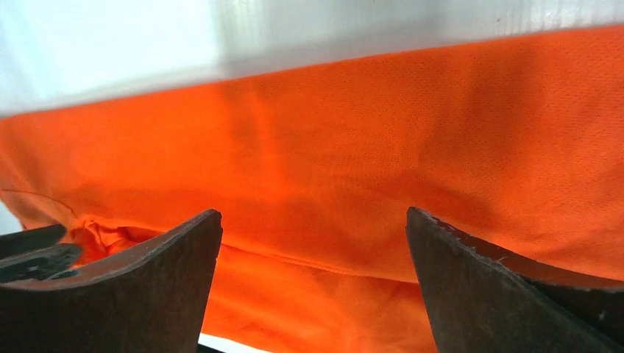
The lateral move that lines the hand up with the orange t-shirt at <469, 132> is 7 centimeters to the right.
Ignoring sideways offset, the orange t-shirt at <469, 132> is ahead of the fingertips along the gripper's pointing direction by 3 centimeters.
